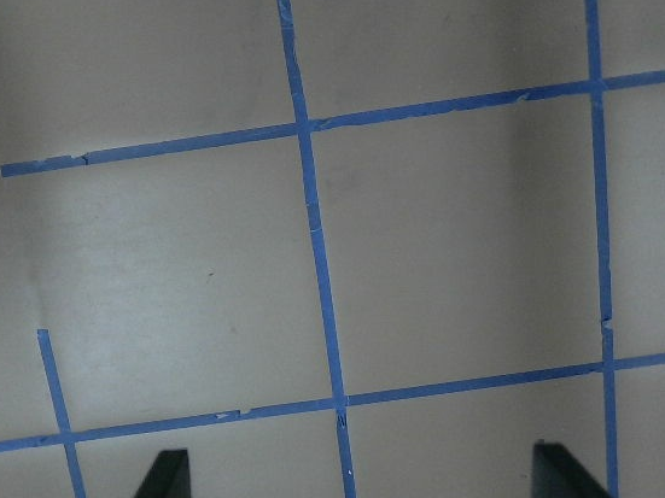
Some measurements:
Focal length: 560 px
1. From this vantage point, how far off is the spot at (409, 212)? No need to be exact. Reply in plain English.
In camera coordinates, the spot at (409, 212) has a depth of 0.47 m.
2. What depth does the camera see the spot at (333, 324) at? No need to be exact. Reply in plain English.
In camera coordinates, the spot at (333, 324) has a depth of 0.48 m.
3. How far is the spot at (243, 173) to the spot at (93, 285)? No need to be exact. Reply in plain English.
As the crow flies, the spot at (243, 173) to the spot at (93, 285) is 0.16 m.
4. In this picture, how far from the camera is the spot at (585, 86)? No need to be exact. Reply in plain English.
As far as I can tell, the spot at (585, 86) is 0.46 m from the camera.
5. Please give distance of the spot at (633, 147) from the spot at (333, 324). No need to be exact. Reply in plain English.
A straight line from the spot at (633, 147) to the spot at (333, 324) would be 0.29 m long.
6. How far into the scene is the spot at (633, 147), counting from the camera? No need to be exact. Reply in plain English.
The spot at (633, 147) lies at roughly 0.47 m from the camera.
